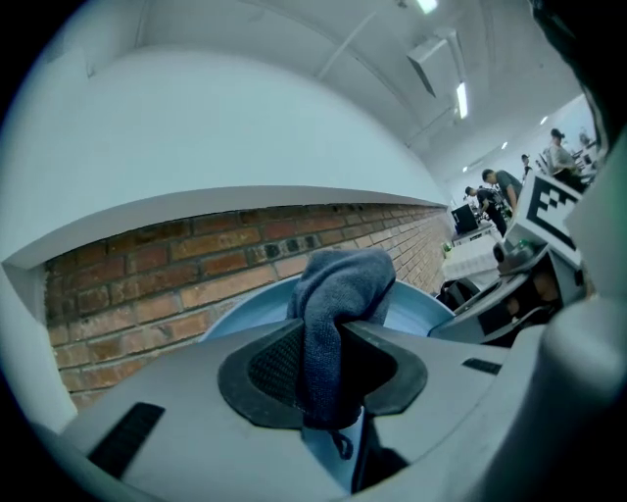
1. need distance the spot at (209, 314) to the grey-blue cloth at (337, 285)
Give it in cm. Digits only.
33.2
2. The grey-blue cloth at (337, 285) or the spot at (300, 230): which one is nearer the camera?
grey-blue cloth at (337, 285)
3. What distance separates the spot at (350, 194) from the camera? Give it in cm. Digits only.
50.9
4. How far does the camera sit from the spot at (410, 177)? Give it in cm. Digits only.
111.0
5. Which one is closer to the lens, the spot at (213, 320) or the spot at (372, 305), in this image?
spot at (372, 305)
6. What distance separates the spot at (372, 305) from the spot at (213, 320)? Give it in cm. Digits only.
34.5
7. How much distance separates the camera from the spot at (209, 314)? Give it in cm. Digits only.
27.7
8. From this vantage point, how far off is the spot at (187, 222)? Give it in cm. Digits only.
30.9
